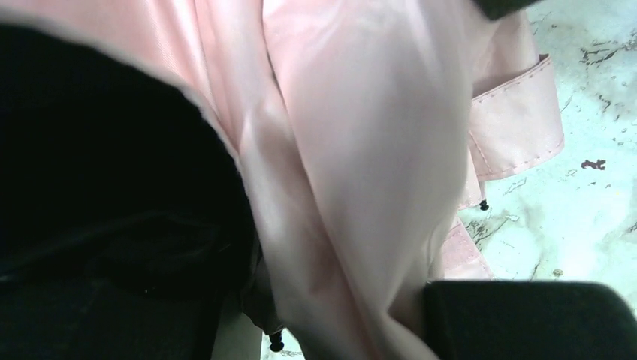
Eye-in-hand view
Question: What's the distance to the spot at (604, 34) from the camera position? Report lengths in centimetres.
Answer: 13.3 cm

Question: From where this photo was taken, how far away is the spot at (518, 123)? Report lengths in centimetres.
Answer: 14.2 cm

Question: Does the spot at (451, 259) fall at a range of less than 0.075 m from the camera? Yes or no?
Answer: no

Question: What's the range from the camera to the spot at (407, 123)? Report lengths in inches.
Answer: 3.7 in

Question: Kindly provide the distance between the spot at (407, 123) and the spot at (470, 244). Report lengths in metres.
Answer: 0.094 m

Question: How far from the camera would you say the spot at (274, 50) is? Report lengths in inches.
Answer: 4.6 in

